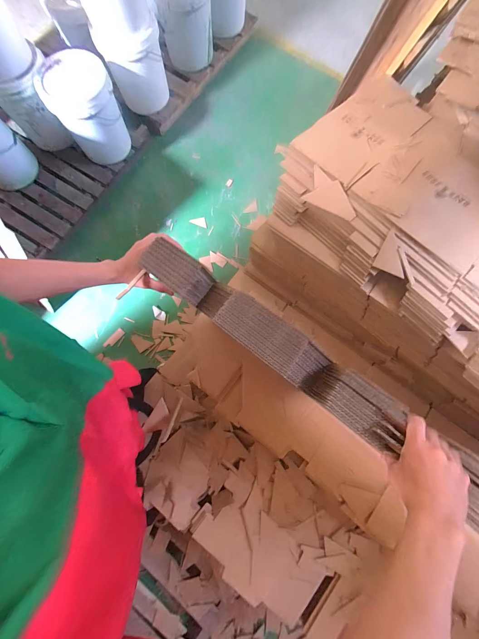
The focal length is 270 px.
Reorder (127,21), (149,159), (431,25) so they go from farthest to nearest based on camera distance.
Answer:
1. (149,159)
2. (127,21)
3. (431,25)

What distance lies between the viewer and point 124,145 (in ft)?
4.935

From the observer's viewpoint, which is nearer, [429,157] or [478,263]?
[478,263]

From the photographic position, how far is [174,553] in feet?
3.900

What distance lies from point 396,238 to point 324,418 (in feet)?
1.593

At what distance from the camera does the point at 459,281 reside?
0.548 m

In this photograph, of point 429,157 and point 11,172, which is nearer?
point 429,157

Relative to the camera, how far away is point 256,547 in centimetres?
76.9

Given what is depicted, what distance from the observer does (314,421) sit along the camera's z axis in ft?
2.399

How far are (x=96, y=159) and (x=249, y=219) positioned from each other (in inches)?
38.15

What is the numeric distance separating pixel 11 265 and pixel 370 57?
1.142 m

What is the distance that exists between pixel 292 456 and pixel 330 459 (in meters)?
0.120

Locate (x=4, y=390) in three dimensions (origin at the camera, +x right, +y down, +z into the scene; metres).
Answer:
(-0.175, 0.053, 0.198)

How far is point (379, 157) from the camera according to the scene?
64.6 cm

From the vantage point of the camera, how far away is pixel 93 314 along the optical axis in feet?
5.314

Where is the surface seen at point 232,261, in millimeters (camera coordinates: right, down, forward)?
(-45, -347, 1595)

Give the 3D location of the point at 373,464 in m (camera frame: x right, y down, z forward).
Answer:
(0.356, 0.384, 0.705)

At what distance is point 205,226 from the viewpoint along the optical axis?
1624mm

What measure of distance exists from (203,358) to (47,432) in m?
0.562

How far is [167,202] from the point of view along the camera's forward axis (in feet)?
5.688

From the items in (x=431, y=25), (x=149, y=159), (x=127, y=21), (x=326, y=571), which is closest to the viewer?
(x=431, y=25)

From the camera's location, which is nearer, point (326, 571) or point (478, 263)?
point (478, 263)

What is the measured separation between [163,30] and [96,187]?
106.5 centimetres
